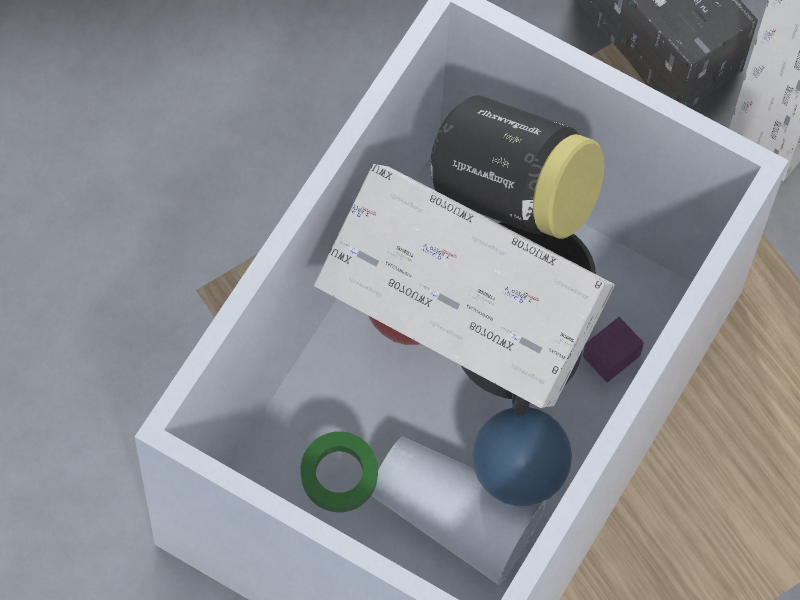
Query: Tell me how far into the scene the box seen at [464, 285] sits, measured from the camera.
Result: 1.76 m.
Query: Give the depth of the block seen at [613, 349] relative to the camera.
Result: 1.94 m.
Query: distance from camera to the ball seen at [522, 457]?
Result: 1.81 m.
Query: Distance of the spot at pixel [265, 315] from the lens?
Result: 1.80 m.
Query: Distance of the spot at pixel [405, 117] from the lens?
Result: 1.88 m.
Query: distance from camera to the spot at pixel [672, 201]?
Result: 1.90 m.
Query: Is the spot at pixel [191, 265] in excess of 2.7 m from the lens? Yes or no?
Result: No.
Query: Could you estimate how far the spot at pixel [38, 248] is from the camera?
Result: 1.99 m.
